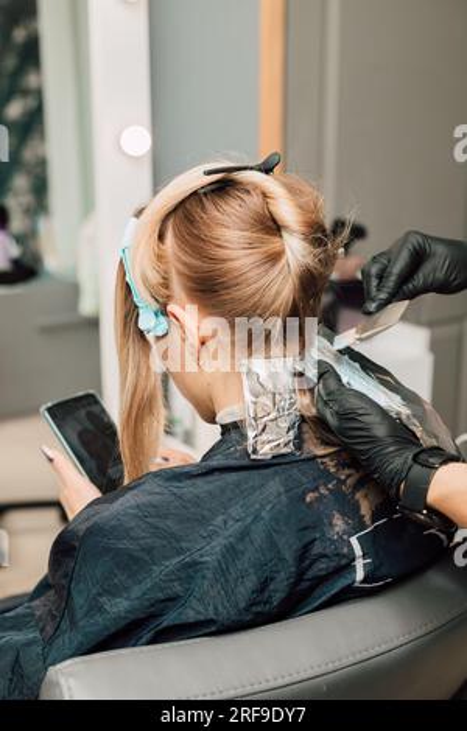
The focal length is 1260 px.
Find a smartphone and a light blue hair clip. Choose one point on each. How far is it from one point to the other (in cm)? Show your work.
Smartphone: pixel (87, 437), depth ≈ 159.8 cm
Light blue hair clip: pixel (145, 310), depth ≈ 126.1 cm
Difference across the image ≈ 17.6 cm
Depth difference = 159.8 - 126.1 = 33.7 cm
Straight-line distance = √(difference across the image² + depth difference²) = √(17.6² + 33.7²) = 38.0 cm
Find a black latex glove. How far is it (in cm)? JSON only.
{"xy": [366, 431], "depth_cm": 112.6}
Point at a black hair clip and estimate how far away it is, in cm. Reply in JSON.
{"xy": [245, 168], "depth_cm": 123.9}
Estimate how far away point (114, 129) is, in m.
1.748
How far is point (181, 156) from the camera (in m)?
1.848
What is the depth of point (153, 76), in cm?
179.2
